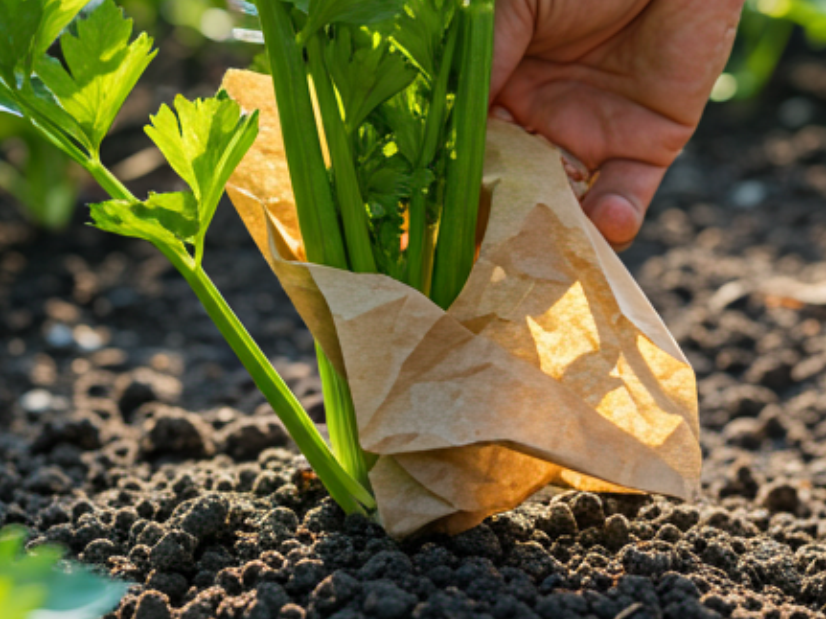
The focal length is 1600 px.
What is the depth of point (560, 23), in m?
0.687
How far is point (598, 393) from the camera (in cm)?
59.5
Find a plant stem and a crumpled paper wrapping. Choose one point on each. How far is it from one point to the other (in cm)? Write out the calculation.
Plant stem: pixel (290, 100), depth ≈ 58.1 cm
Crumpled paper wrapping: pixel (493, 347), depth ≈ 58.7 cm
Gap in the image plane ≈ 11.7 cm
Depth gap = 58.7 − 58.1 = 0.6 cm
Total distance = √(gap in the image plane² + depth gap²) = √(11.7² + 0.6²) = 11.7 cm
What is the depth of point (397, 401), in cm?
57.9
